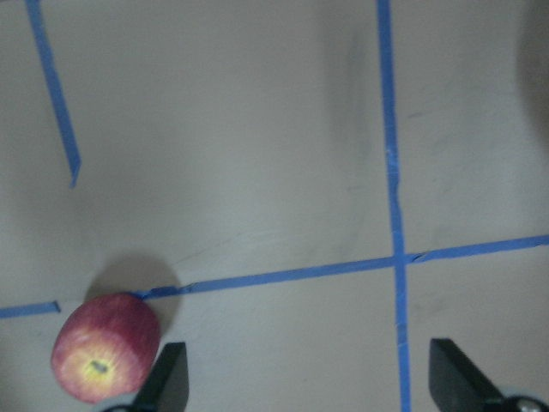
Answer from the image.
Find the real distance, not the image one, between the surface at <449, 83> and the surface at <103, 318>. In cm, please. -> Around 30.6 cm.
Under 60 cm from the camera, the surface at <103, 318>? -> Yes.
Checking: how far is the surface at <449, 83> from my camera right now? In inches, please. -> Looks like 11.6 in.
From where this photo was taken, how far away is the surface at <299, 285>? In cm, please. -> 33.6 cm or so.
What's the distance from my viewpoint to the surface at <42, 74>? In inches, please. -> 11.0 in.
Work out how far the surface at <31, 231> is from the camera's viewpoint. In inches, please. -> 12.4 in or so.
